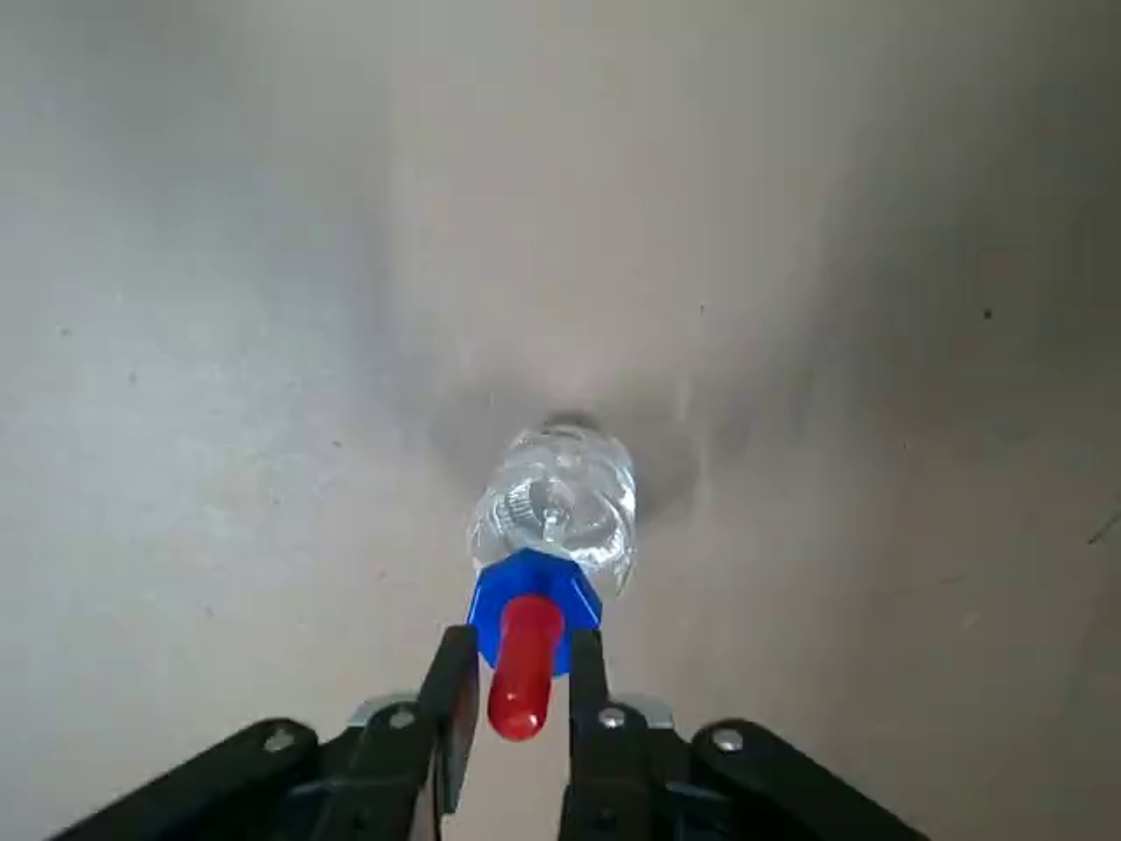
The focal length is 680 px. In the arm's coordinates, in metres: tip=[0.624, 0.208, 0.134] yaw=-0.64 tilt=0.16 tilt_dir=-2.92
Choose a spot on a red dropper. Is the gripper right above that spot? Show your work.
Red dropper: at (519, 687)
Where the gripper would land: (525, 661)
Gap right in the image ≈ 0.000 m
Gap up in the image ≈ 0.000 m
Image right, in the arm's axes = (cos(yaw), sin(yaw)) = (cos(-0.64), sin(-0.64)) = (0.802, -0.597)
Image up, in the arm's axes = (-sin(yaw), cos(yaw)) = (0.597, 0.802)
Move = gap right · image right + gap up · image up = 0.000 · (0.802, -0.597) + 0.000 · (0.597, 0.802) = (0.000, 0.000) m
Goal = tip + move = (0.624, 0.208) + (0.000, 0.000) = (0.624, 0.208) m
Length of the move = √(0.000² + 0.000²) = 0.000 m
Lined up (within 0.02 m)? 0.000 < 0.02, so yes
